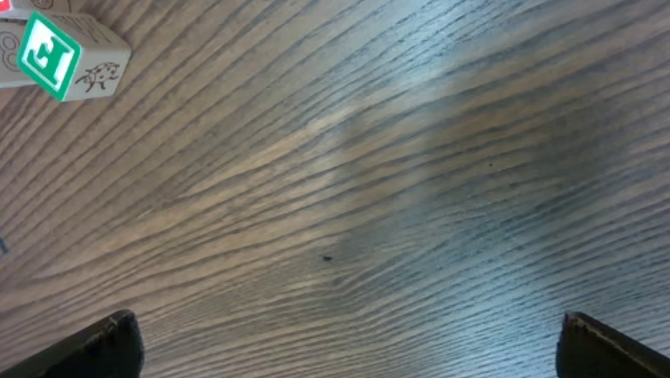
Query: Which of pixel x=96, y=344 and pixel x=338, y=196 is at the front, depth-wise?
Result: Pixel x=96, y=344.
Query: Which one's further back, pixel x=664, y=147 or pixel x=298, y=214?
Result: Pixel x=298, y=214.
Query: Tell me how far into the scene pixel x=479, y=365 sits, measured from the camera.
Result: 21 centimeters.
